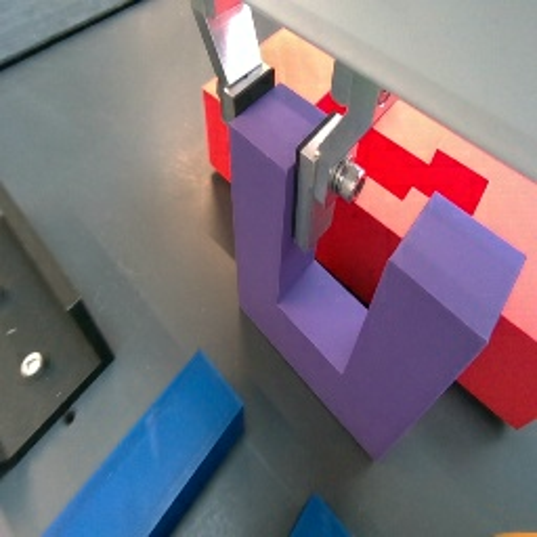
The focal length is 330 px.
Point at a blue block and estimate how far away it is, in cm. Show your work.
Location: (160, 468)
Edges: (123, 443), (191, 501)
Size in the image = √((191 - 123)² + (501 - 443)²) = 89 px
Physical size ≈ 3.7 cm
Depth = focal length × physical size / size in the image = 330 × 3.7 / 89 = 13.7 cm
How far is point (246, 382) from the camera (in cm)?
18.2
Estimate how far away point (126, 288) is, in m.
0.206
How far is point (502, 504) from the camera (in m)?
0.159
